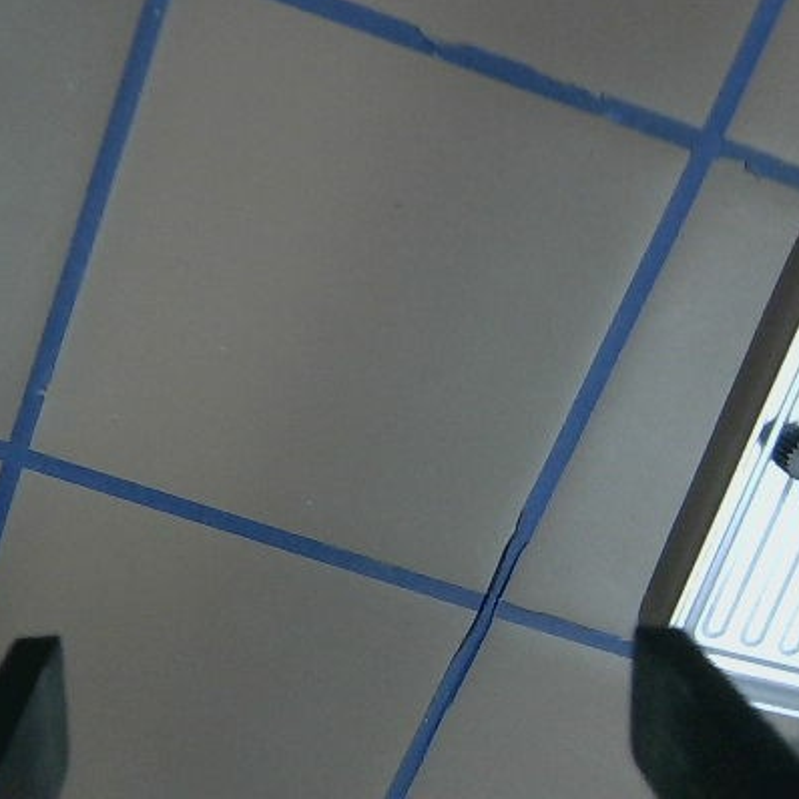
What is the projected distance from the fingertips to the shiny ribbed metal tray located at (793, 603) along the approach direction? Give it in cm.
I'd say 28.2 centimeters.
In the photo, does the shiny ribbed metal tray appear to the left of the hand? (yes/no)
No.
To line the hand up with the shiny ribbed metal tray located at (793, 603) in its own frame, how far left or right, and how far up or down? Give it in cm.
Move the gripper 24.0 centimeters to the right and 11.3 centimeters down.
